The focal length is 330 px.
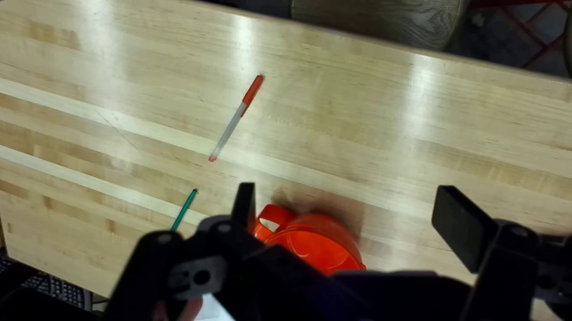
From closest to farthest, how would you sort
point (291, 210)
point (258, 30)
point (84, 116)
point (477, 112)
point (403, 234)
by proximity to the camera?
point (477, 112), point (258, 30), point (403, 234), point (291, 210), point (84, 116)

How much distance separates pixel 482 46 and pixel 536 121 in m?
0.937

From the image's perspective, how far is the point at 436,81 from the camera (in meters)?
0.373

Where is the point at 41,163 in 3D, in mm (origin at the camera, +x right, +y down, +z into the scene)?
(-441, 5, 591)

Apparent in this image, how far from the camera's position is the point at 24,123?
0.568 m

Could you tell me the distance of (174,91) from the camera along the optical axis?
46.6cm

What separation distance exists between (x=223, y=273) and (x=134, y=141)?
18.28 inches

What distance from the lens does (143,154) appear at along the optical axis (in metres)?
0.522

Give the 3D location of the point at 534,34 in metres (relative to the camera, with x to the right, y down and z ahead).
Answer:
(0.820, -0.421, 1.086)

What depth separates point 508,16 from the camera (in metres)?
1.088

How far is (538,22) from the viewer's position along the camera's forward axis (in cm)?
107.4

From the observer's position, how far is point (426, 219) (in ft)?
1.425

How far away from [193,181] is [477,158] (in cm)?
39.6

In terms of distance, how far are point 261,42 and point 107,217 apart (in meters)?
0.430

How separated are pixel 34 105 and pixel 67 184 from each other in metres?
0.145

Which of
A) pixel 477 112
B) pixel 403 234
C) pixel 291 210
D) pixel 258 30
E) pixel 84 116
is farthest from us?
pixel 84 116

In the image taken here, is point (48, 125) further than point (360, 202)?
Yes

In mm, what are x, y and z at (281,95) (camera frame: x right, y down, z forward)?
(-7, -86, 427)

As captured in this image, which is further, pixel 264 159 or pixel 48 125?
pixel 48 125

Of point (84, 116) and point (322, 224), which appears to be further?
point (84, 116)

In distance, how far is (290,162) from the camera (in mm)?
459

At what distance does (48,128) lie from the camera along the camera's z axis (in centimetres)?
55.7

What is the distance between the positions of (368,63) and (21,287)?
4.182ft
